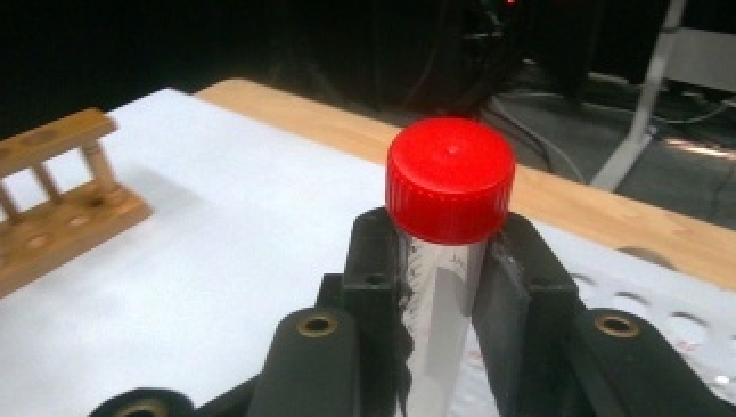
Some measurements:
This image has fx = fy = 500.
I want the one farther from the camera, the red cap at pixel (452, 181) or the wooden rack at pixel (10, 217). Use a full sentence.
In terms of distance to the camera, between the red cap at pixel (452, 181) and the wooden rack at pixel (10, 217) the larger belongs to the wooden rack.
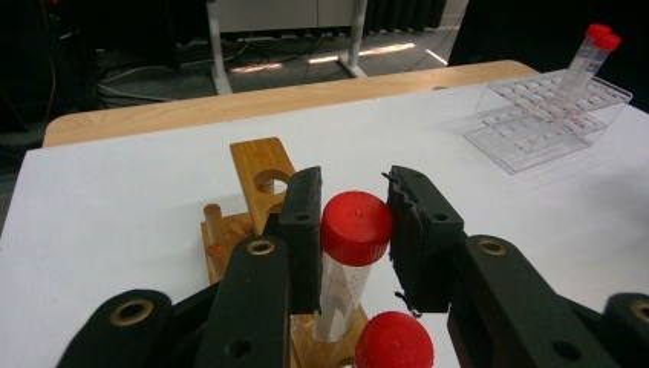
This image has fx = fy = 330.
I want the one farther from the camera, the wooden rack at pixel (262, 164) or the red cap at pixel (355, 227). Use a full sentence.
In terms of distance to the camera, between the wooden rack at pixel (262, 164) and the red cap at pixel (355, 227) the larger belongs to the wooden rack.
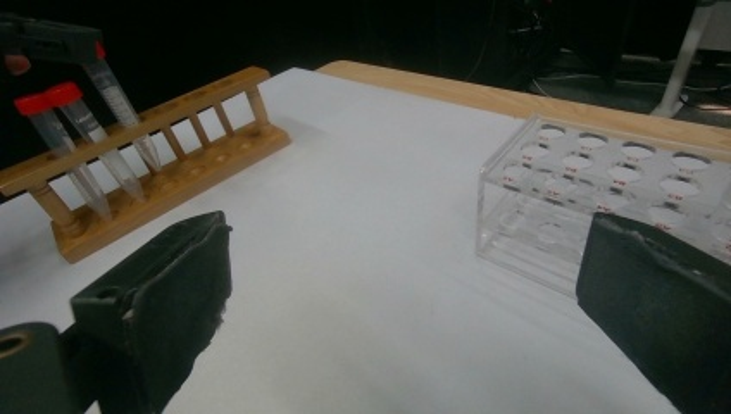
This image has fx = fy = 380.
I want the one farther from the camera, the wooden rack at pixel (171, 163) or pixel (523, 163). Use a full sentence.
In terms of distance to the camera, between the wooden rack at pixel (171, 163) and pixel (523, 163) the larger belongs to the wooden rack at pixel (171, 163).
